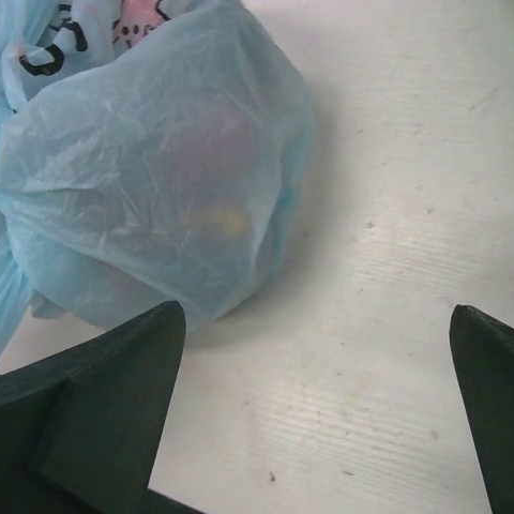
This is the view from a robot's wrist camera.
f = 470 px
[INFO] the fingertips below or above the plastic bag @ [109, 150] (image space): below
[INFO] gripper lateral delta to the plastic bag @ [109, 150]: 9 centimetres left
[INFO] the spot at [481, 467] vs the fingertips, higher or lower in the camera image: lower
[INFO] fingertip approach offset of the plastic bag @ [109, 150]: 8 centimetres
